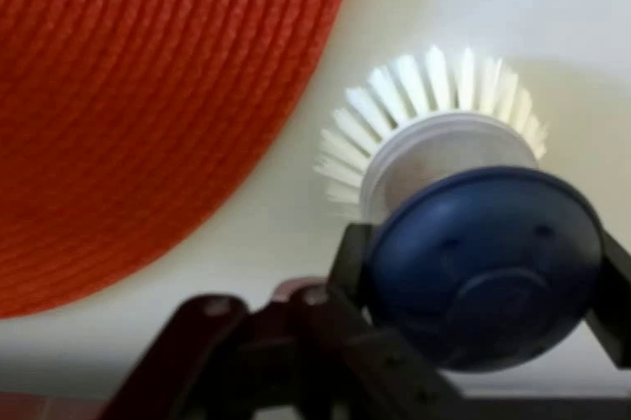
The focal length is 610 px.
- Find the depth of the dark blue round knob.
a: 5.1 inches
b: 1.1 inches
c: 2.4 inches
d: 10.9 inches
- a
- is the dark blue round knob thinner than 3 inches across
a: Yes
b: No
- a
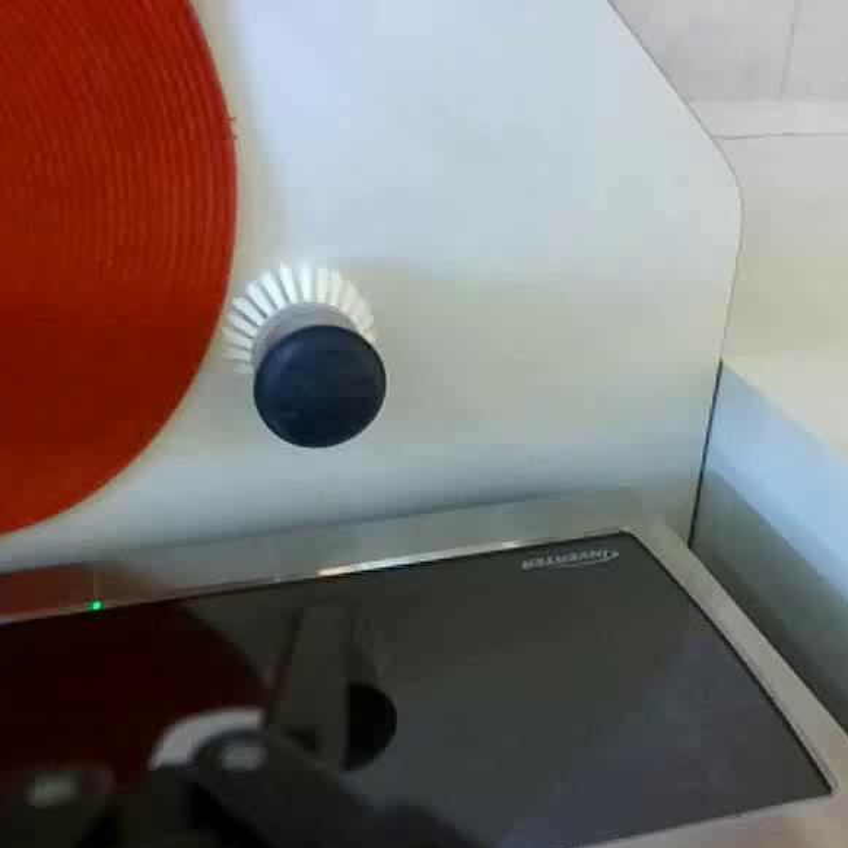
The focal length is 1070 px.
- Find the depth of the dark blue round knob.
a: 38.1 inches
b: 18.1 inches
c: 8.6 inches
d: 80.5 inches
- b
